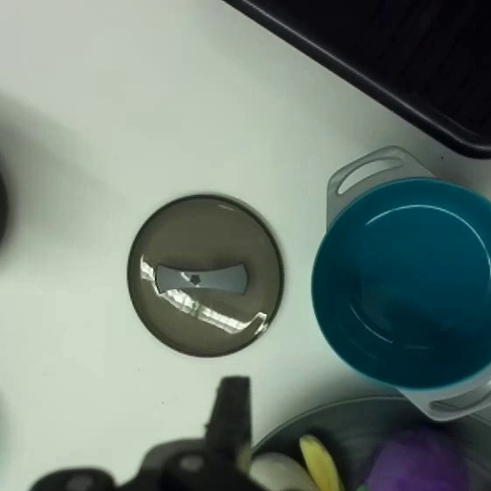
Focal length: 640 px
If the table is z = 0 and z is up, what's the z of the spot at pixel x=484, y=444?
2 centimetres

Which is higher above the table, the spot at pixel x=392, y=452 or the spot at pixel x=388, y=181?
the spot at pixel x=388, y=181

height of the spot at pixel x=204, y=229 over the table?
0 centimetres

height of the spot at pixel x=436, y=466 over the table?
6 centimetres

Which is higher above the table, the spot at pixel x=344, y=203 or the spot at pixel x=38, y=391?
the spot at pixel x=344, y=203

